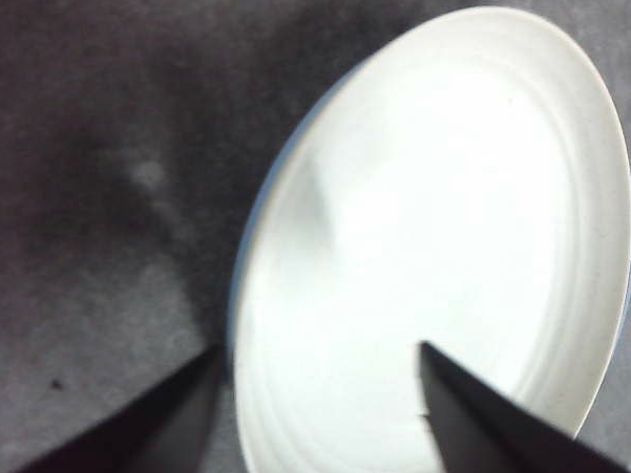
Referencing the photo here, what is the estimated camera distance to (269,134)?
16.1 centimetres

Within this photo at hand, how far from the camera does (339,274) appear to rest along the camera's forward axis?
16.1 cm

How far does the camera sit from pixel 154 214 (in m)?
0.149

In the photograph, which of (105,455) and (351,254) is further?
(351,254)

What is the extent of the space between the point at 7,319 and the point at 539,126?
20.0 centimetres

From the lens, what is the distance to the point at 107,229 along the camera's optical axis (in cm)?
14.4

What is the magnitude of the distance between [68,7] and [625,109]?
0.252m

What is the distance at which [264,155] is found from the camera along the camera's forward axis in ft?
0.530

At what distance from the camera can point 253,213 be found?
123 mm

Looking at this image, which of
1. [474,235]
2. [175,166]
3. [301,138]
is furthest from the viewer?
[474,235]

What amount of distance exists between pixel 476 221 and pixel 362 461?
0.106 m

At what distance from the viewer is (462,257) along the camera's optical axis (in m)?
0.195

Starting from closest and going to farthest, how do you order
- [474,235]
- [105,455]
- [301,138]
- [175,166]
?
1. [105,455]
2. [301,138]
3. [175,166]
4. [474,235]

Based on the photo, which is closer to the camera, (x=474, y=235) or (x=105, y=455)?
(x=105, y=455)

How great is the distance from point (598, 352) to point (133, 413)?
0.217m

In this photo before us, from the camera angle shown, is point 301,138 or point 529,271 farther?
point 529,271

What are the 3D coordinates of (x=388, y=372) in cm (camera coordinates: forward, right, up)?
(18.3, 2.8, -5.3)

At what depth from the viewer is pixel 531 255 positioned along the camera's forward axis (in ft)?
0.704

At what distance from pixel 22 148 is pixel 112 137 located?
0.91 inches

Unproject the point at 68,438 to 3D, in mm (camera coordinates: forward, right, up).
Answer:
(147, -76, -62)

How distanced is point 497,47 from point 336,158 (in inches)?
2.80

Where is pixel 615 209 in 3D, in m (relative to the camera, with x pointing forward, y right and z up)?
(0.214, 0.135, 0.012)

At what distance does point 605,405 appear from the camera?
27.6cm
